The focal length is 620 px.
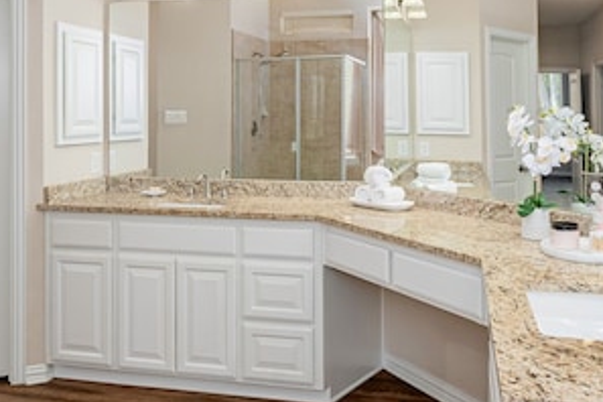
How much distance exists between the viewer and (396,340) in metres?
3.24

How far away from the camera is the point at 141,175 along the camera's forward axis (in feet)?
12.4

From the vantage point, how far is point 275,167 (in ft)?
11.5

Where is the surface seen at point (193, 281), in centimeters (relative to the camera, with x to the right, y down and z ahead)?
(-51, 38, 311)

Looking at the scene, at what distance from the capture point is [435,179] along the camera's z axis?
293 cm

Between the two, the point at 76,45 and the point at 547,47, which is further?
the point at 76,45

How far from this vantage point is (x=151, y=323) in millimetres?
3202

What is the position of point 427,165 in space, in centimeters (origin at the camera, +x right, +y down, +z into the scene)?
(61, -17, 295)

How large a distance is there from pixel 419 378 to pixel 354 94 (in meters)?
1.48

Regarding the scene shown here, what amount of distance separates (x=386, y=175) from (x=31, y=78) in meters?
1.85

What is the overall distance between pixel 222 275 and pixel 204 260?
114mm

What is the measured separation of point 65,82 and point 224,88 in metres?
0.82

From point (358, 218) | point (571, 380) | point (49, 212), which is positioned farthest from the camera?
point (49, 212)

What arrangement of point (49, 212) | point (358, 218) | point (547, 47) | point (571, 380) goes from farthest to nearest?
point (49, 212), point (358, 218), point (547, 47), point (571, 380)

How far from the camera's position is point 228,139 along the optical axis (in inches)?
140

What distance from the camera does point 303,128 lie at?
339cm

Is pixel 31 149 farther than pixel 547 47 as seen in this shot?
Yes

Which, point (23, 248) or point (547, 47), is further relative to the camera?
point (23, 248)

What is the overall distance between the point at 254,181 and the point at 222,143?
292 millimetres

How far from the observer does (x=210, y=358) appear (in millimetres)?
3109

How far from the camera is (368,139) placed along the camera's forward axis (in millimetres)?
3266

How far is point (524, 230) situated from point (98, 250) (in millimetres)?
2092

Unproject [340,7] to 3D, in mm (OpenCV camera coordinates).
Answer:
(212, -1039, 3255)
